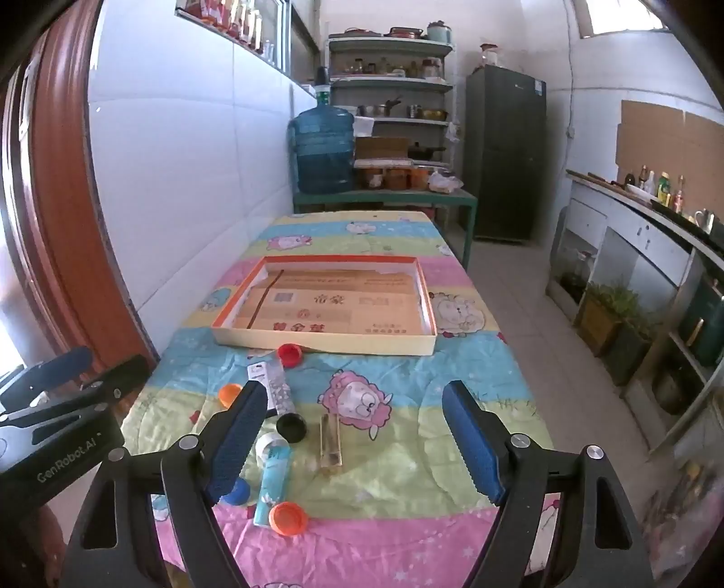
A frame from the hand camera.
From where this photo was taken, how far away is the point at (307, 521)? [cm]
18.0cm

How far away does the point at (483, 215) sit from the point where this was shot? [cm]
196.5cm

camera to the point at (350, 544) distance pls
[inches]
6.5in

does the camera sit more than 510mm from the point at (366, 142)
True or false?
true

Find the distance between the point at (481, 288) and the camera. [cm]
149.1cm

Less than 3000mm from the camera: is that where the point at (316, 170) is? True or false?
true

